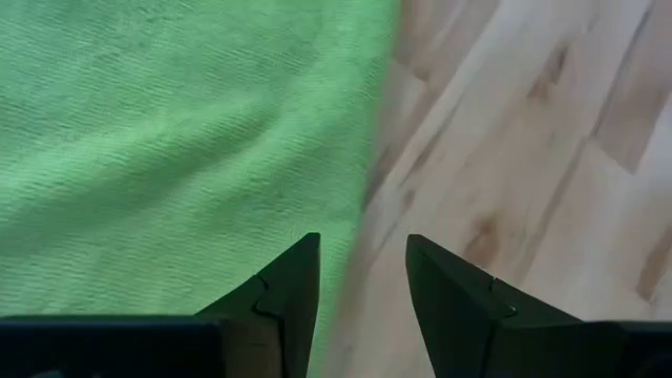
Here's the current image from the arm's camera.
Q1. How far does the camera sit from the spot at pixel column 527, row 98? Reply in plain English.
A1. Estimated at 0.201 m.

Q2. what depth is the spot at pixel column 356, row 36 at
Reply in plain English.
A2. It's 0.173 m away.

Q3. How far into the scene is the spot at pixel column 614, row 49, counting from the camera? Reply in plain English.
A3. Close to 0.223 m.

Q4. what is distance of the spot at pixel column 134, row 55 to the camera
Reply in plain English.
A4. 0.150 m or so.

